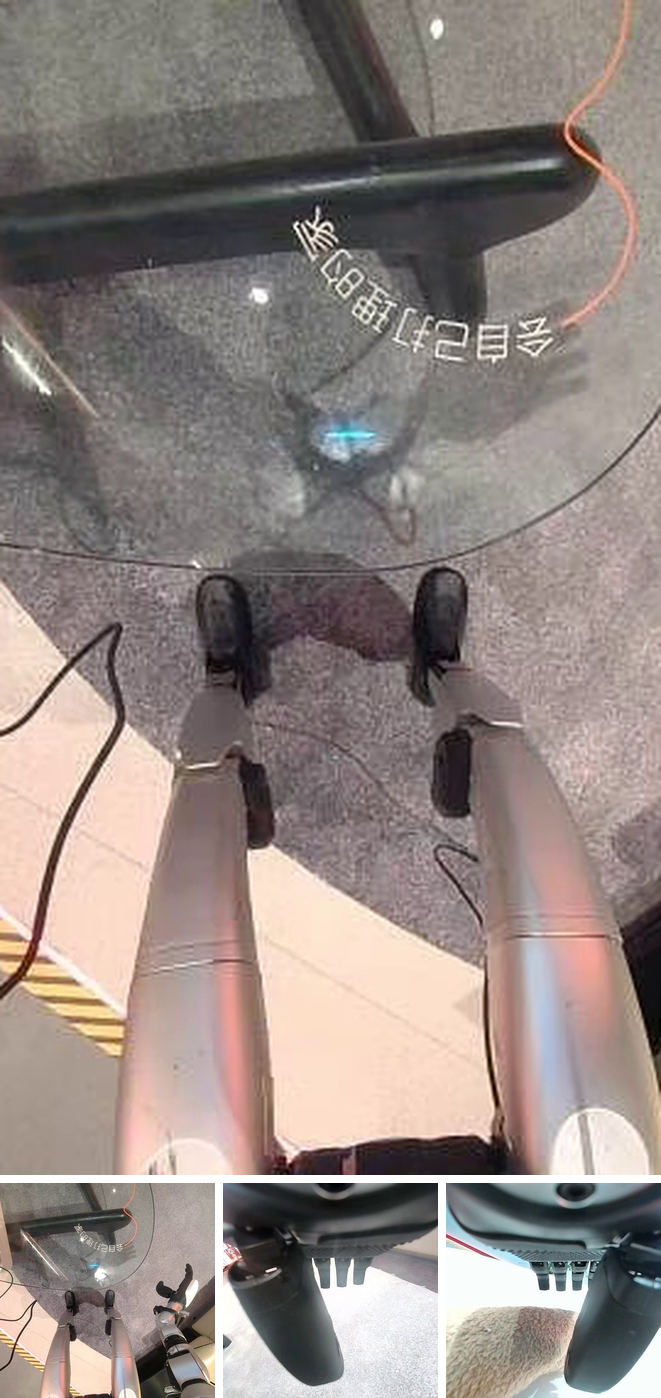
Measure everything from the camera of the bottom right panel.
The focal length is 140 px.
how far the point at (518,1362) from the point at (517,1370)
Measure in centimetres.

~0.5 centimetres

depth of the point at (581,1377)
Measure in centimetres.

~8.1 centimetres

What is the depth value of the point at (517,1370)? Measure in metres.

~0.099 metres

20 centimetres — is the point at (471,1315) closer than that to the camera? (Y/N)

Y

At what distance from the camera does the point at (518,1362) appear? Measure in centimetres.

~10.1 centimetres

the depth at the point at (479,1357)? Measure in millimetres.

~91 millimetres

